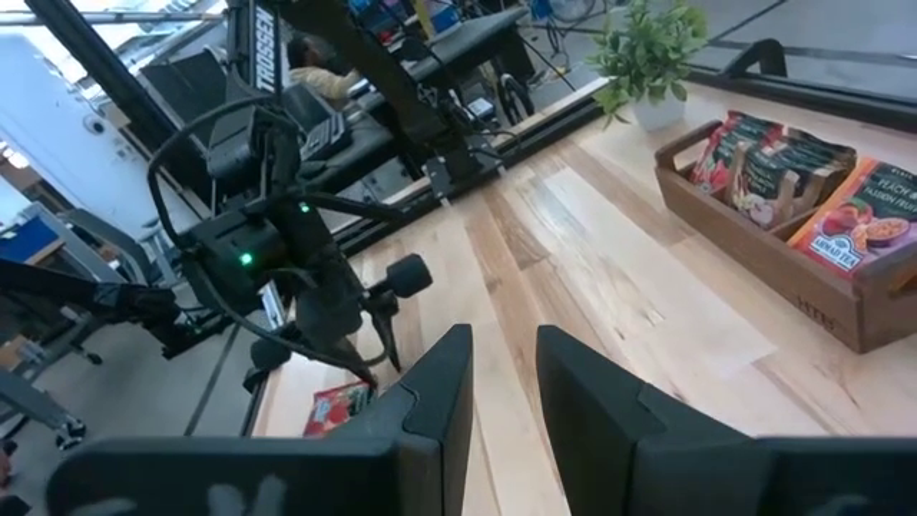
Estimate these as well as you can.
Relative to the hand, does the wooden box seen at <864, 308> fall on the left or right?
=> right
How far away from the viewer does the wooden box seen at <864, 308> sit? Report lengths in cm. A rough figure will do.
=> roughly 27 centimeters
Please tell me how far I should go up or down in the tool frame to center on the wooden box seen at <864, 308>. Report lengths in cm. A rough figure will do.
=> 6 centimeters down
